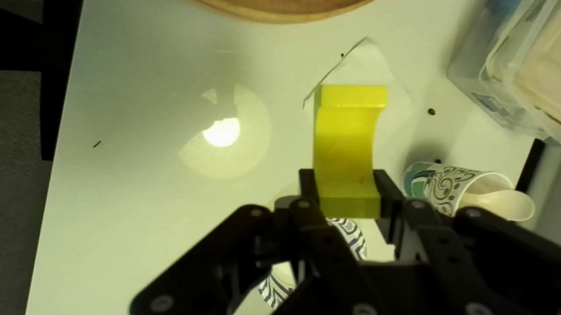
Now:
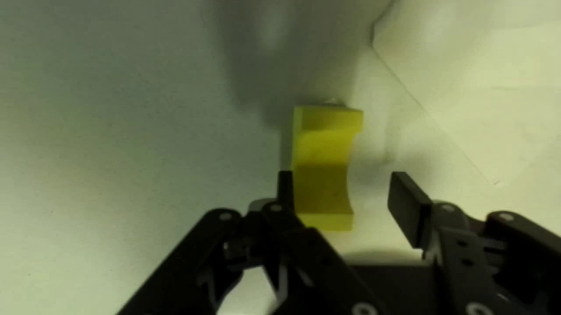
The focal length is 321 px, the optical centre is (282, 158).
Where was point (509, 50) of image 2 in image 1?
hidden
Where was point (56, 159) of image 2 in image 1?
[160, 158]
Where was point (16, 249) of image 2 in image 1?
[134, 203]
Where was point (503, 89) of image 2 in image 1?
hidden
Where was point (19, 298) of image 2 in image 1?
[131, 230]
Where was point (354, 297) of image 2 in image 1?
on the gripper
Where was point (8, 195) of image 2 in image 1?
[134, 176]
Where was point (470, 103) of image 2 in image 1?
hidden
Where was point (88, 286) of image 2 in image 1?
[168, 222]
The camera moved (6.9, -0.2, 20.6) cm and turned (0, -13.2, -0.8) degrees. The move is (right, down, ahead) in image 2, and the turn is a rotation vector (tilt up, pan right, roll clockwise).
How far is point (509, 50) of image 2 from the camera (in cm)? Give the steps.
Same point in image 1: hidden, so can't triangulate
Estimated depth ≈ 17.4 cm
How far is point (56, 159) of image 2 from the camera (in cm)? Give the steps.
Same point in image 1: (160, 158)
Lens distortion: small
Corrected for the turn = (160, 158) rotated by (0, 13.2, 0.8) degrees = (239, 157)
Shift in x = 239 − 56 = 183 px
Pixels from centre = 239 − 282 = -43 px
Depth = (focal length × move right − pixels from centre × move ahead) / shift = (321 × 6.9 − (-43) × 20.6) / 183 = (2214.9 − (-885.8)) / 183 = 3100.7 / 183 = 16.9 cm
